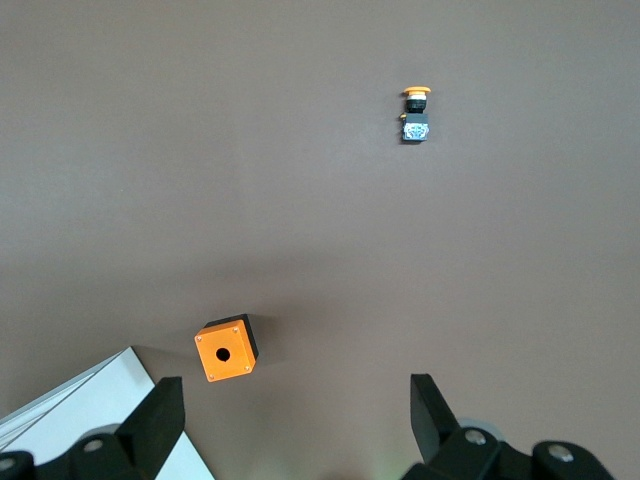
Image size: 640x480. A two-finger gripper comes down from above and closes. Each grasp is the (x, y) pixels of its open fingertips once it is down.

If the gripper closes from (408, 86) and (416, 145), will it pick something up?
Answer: Yes

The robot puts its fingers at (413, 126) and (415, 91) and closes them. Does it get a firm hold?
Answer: No

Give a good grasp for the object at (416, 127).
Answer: [[389, 111], [439, 120]]

